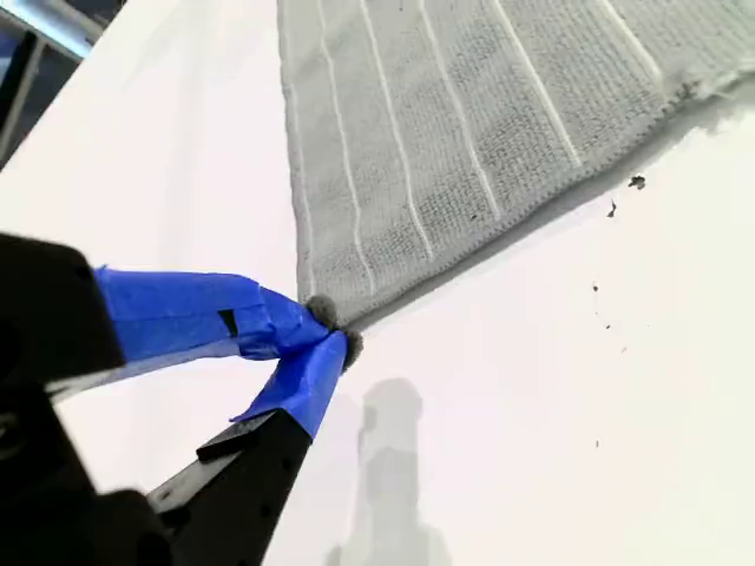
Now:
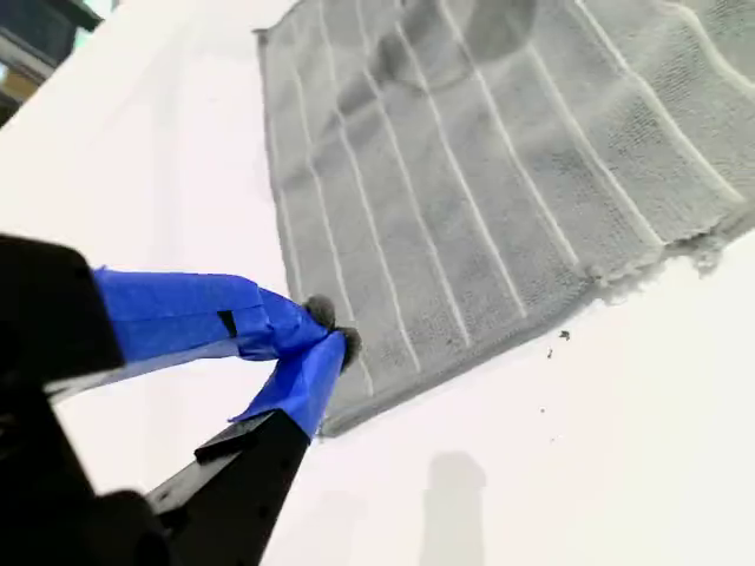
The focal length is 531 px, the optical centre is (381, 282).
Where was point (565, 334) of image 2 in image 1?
[638, 181]
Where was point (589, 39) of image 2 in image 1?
out of view
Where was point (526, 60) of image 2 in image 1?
out of view
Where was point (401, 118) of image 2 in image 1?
out of view
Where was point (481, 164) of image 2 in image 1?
out of view
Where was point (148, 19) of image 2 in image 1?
out of view
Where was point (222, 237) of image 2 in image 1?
[227, 146]
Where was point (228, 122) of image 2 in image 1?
[245, 24]
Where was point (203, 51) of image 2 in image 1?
out of view
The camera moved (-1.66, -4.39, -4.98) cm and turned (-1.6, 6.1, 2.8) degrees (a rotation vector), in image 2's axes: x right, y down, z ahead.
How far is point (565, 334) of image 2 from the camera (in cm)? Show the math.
In image 1: (638, 181)
Lens distortion: small
Corrected for the turn = (638, 181) rotated by (1.6, -6.1, -2.8) degrees = (567, 160)
Parallax in y = 160 - 334 = -174 px
Pixels from centre = 160 - 282 = -122 px
Depth = (focal length × move down - pixels from centre × move ahead) / parallax = (531 × (-4.39) - (-122) × (-4.98)) / (-174) = (-2331.09 - 607.56) / (-174) = -2938.65 / (-174) = 16.9 cm
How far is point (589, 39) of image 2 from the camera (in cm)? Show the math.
In image 1: out of view, so can't triangulate
Depth by eye ≈ 18.3 cm
